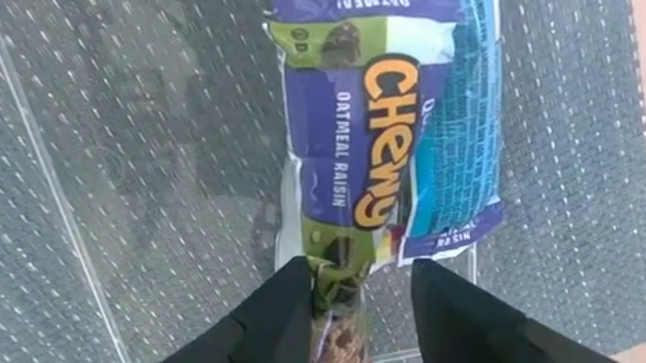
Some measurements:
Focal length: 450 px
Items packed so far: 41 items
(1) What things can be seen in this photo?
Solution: There are granola bar wrappers, a clear plastic surface or container, a grey woven-looking surface and dark gripper fingers.
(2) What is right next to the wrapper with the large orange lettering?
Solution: A bright blue wrapper with small print is right next to it, partly covered by it.
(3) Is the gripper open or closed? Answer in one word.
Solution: Open
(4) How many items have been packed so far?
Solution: So far, 41 items have been packed.
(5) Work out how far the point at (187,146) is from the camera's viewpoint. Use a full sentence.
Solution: From the lens, the point at (187,146) is about 5 inches away.
